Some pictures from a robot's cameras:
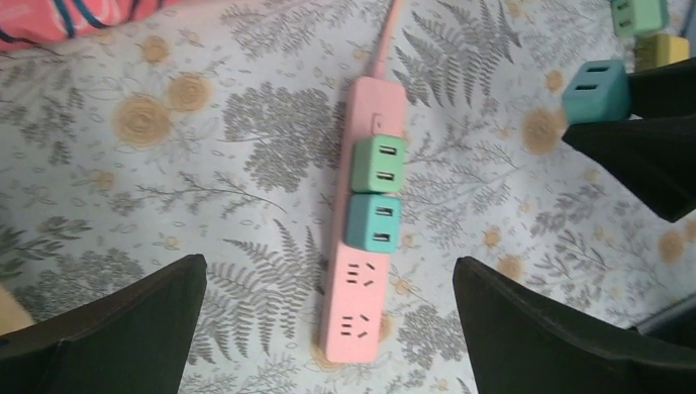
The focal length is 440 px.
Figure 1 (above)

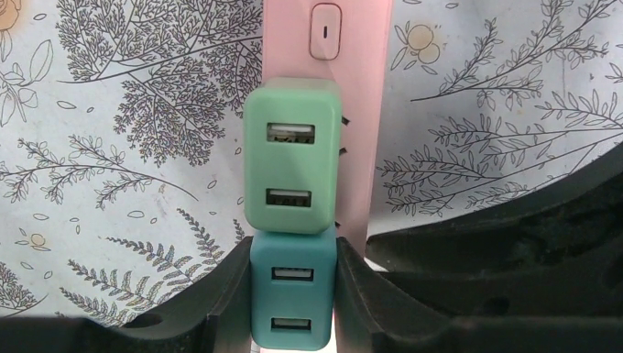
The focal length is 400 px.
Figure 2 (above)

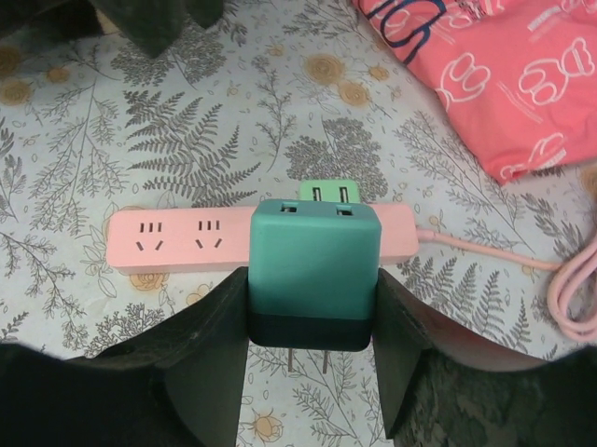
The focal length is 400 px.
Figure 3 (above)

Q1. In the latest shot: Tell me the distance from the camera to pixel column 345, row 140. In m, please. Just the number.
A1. 0.372

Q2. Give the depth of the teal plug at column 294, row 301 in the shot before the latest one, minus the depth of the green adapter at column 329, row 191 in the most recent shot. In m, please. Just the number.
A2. -0.149

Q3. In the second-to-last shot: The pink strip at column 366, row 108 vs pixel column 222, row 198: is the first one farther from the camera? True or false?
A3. False

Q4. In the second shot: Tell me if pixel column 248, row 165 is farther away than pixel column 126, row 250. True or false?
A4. False

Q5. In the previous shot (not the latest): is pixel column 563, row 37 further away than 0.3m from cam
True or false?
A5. False

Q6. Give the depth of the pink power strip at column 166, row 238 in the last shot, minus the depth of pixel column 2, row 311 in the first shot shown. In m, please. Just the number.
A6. 0.079

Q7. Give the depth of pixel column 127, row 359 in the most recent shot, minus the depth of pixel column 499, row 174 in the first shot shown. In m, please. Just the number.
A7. -0.357

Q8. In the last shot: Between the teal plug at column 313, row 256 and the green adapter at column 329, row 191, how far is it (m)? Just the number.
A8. 0.149

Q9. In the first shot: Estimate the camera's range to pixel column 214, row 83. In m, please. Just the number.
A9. 0.340

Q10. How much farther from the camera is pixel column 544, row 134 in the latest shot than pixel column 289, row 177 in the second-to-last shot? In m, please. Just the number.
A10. 0.221

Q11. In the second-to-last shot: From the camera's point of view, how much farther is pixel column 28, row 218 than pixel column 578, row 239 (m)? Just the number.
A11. 0.089

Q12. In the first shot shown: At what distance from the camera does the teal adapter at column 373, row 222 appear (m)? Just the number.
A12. 0.301

